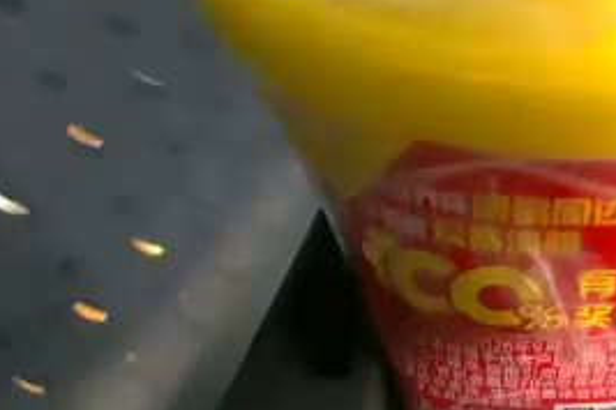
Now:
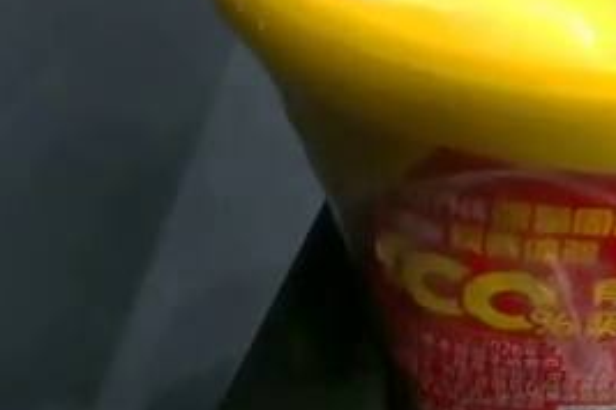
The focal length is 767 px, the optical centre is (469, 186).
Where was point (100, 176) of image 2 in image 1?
hidden
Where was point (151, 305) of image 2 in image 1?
out of view
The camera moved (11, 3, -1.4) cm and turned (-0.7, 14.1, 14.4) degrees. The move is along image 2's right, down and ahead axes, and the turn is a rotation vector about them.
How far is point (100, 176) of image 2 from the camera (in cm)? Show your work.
Match in image 1: hidden, so can't triangulate
Estimated depth ≈ 31.0 cm
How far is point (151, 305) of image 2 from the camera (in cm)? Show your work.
Match in image 1: out of view, so can't triangulate
Estimated depth ≈ 27.0 cm
